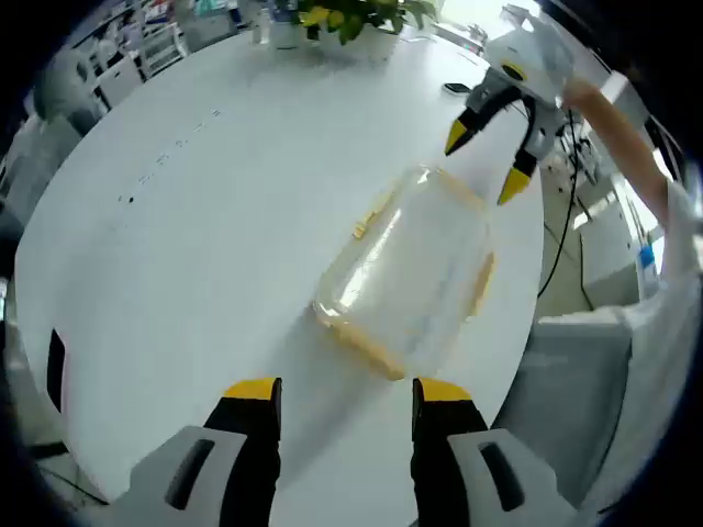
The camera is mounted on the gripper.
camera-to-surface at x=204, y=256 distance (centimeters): 22.0
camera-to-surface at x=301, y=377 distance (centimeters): 20.0
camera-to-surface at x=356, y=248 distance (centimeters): 25.5
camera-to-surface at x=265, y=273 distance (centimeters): 22.8
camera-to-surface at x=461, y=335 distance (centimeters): 24.4
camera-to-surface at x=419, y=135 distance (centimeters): 35.8
